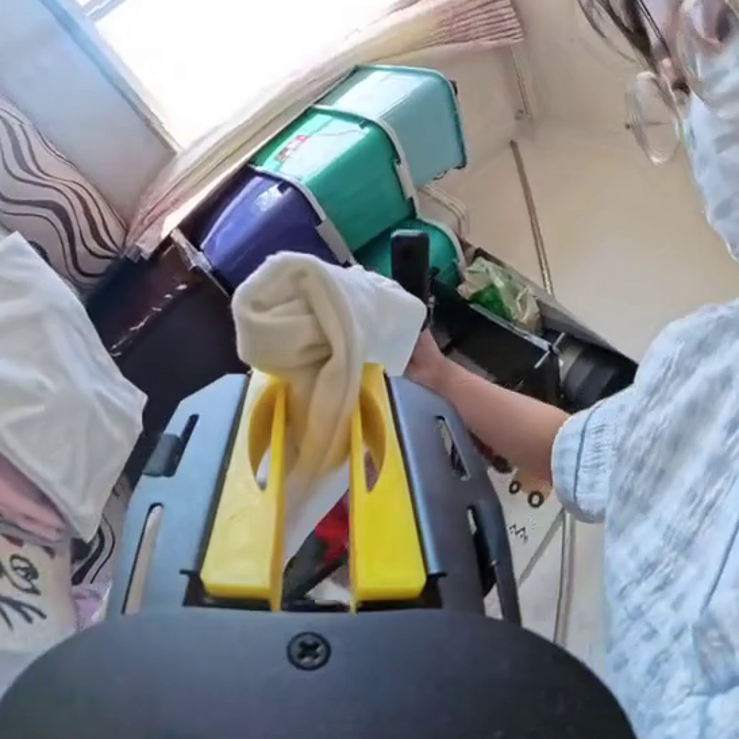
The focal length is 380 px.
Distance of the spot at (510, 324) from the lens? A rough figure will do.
106 cm

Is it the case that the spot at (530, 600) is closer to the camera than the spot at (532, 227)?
yep

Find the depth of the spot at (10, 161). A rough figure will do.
66 cm

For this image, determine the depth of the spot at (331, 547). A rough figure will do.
104 cm

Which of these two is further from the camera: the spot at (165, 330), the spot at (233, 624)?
the spot at (165, 330)

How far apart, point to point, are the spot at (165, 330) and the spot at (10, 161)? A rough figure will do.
74 cm

